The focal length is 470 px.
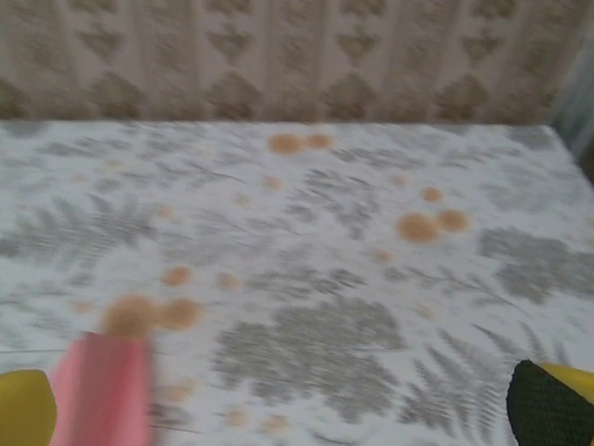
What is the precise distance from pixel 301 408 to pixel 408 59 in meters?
0.397

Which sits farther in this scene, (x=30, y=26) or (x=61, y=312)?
(x=30, y=26)

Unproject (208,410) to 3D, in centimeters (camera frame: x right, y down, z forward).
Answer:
(-6.5, 13.7, 34.3)

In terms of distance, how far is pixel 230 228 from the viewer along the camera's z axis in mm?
458

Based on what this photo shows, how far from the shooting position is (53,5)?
464 millimetres

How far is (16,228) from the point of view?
44.1cm

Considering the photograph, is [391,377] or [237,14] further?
[237,14]

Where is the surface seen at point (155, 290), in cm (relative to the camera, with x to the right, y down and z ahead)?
(-12.4, 5.9, 40.6)

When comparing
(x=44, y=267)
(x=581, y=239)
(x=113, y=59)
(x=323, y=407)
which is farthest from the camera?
(x=113, y=59)

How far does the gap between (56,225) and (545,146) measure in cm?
55.7

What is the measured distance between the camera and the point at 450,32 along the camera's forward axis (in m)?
0.518

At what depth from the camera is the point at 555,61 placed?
0.553 meters

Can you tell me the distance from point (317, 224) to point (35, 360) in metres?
0.272

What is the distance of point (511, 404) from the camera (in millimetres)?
97

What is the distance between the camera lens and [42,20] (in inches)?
18.71

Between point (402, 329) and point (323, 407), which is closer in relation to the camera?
point (323, 407)

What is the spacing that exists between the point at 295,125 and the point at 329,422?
34.8cm

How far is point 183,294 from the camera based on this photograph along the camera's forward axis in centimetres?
40.6

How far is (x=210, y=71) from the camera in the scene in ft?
1.744

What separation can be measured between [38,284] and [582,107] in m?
0.630

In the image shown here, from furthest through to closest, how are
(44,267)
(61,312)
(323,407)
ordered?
(44,267) > (61,312) > (323,407)

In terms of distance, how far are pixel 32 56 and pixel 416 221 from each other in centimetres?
45.5

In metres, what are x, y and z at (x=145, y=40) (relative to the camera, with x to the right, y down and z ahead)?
(-0.166, -0.200, 0.498)
